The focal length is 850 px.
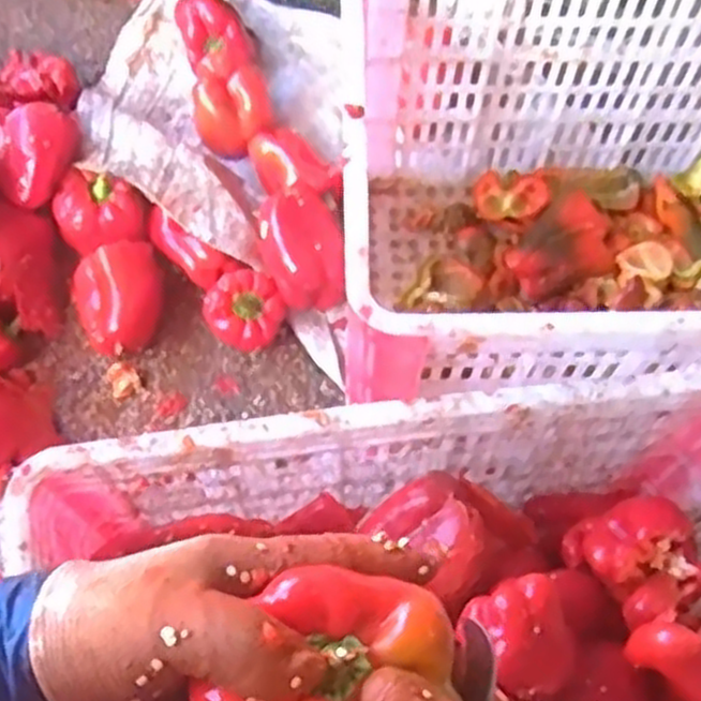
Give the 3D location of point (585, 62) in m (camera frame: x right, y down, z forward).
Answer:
(0.218, -0.256, 0.844)

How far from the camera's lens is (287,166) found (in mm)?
916

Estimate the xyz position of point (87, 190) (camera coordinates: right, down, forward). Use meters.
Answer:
(-0.261, -0.150, 0.884)

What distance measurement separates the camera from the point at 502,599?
0.55 metres

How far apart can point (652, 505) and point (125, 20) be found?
0.82m

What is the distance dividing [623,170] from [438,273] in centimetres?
23.9

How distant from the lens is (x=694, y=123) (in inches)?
35.98

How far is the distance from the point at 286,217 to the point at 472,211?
0.22 meters

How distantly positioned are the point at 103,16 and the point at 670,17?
0.64 m

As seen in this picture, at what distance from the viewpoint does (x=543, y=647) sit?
537mm

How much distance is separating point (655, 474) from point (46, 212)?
0.64m

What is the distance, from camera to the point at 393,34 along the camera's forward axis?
806mm

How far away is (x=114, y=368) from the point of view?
0.87m

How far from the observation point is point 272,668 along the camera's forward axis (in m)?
0.27

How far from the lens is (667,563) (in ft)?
2.06

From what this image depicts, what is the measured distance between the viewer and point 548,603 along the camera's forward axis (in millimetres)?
550

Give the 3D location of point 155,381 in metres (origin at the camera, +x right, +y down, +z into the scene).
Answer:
(-0.200, 0.037, 0.878)

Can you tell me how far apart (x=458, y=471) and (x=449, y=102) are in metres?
0.40
